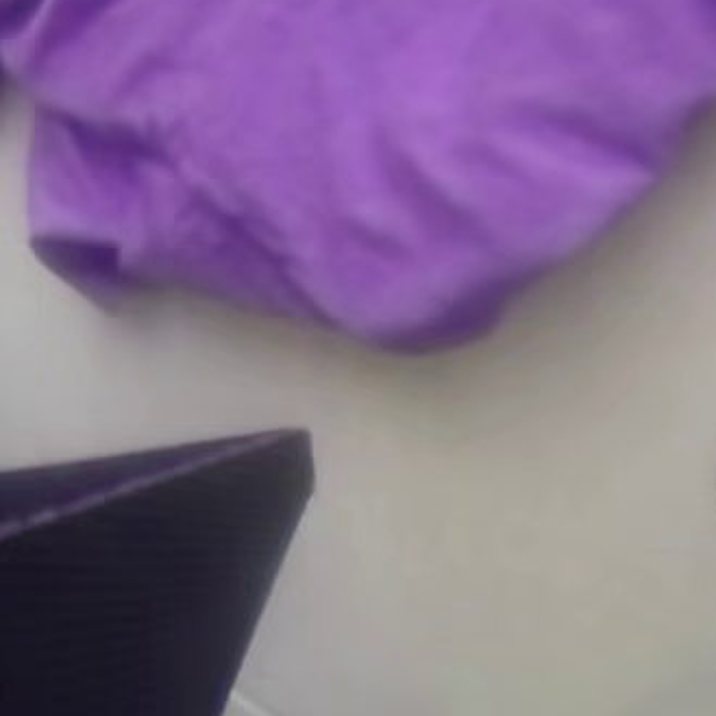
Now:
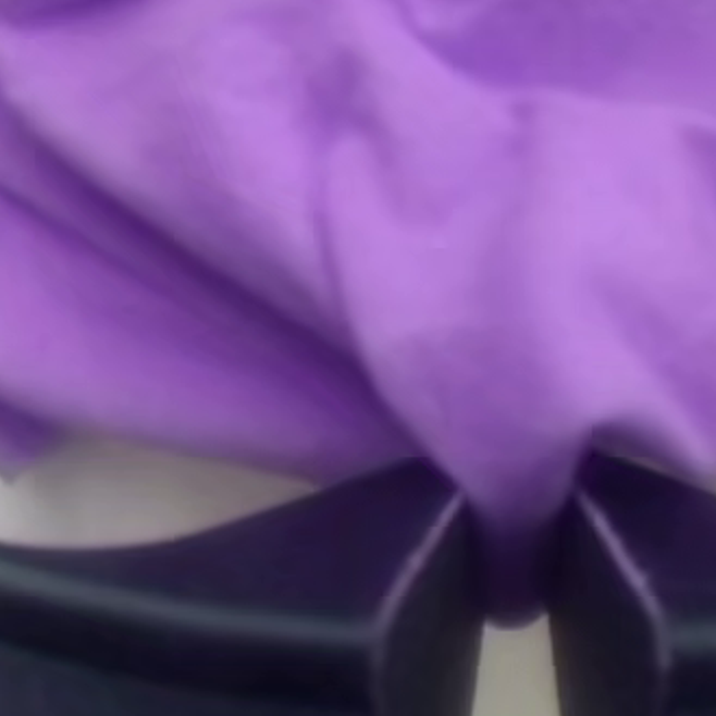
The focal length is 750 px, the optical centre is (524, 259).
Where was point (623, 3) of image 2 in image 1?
out of view
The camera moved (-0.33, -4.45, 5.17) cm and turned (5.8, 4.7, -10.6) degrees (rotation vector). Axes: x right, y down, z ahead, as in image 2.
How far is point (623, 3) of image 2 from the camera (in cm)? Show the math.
Match in image 1: out of view, so can't triangulate
Depth by eye: about 12.0 cm
